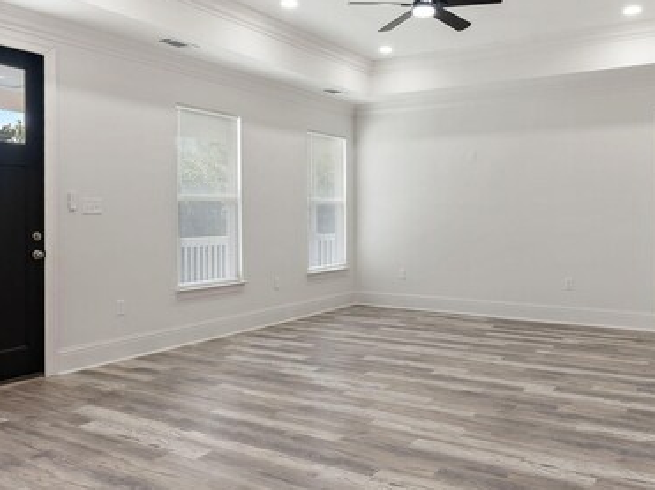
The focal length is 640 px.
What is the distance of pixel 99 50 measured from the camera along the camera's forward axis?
515cm

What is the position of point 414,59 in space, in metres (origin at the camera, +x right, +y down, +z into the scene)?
(1.01, -2.14, 7.39)

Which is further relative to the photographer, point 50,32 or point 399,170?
point 399,170

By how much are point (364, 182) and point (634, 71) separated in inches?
135

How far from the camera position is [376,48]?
276 inches

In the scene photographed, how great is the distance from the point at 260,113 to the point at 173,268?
2005 millimetres

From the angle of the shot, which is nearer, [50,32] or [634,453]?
[634,453]

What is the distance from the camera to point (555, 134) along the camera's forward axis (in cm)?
707

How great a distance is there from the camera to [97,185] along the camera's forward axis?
5119 millimetres

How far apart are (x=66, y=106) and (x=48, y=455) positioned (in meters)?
2.81

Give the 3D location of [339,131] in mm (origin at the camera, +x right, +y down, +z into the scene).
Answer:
(166, -1441, 8154)

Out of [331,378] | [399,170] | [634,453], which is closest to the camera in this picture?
[634,453]

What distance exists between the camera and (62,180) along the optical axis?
486cm

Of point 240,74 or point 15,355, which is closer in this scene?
point 15,355

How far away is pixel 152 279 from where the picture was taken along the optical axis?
5.59 m

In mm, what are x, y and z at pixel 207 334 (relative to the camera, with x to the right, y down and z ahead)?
(-1148, 862, 6127)

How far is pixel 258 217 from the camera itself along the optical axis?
22.2 feet

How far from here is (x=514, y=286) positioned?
732 cm

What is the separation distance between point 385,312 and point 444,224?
1303 mm

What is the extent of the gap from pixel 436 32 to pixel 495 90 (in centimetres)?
131

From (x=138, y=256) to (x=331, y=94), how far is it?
3258 mm

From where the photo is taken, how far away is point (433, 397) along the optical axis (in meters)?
4.02

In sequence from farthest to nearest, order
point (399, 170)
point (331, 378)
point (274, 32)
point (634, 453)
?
point (399, 170), point (274, 32), point (331, 378), point (634, 453)
